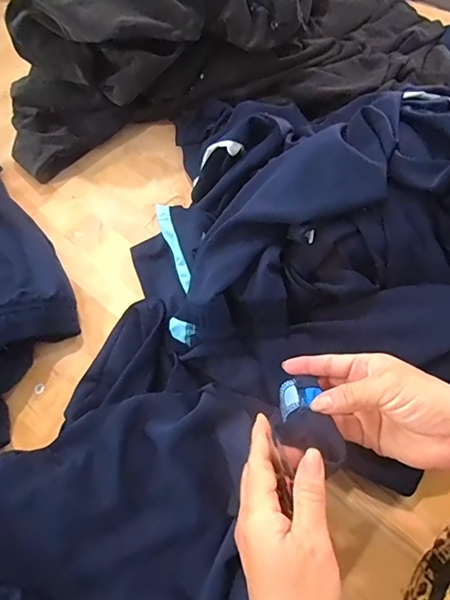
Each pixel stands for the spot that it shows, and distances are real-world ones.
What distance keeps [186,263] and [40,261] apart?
0.225 m

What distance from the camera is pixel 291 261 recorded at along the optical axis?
46.6 cm

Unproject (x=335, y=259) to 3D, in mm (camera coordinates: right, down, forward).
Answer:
(121, -45, 464)

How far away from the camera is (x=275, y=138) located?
0.541 meters

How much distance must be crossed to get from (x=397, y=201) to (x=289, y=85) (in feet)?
0.977

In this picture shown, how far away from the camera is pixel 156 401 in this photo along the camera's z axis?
18.79 inches

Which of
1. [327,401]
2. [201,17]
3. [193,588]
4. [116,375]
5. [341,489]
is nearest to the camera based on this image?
[327,401]

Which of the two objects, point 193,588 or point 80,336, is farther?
point 80,336

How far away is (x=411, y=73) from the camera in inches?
23.75

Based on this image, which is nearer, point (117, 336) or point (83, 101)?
point (117, 336)

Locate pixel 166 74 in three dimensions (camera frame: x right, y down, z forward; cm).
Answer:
(-9.2, -35.5, 64.3)

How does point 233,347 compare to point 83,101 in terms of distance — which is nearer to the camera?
point 233,347

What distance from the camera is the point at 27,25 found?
57.8cm

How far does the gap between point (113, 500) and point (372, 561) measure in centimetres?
25.7

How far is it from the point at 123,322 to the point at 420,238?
366 millimetres

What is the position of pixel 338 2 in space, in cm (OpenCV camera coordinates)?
(21.4, -56.3, 75.7)

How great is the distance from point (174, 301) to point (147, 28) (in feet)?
1.237

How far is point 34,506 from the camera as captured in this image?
0.424m

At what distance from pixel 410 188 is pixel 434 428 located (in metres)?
0.267

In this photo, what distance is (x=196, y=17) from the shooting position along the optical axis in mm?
579

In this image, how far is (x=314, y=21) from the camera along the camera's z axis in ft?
2.383

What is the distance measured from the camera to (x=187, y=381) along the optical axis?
0.509 m

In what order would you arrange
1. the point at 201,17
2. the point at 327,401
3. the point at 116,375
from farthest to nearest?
1. the point at 201,17
2. the point at 116,375
3. the point at 327,401
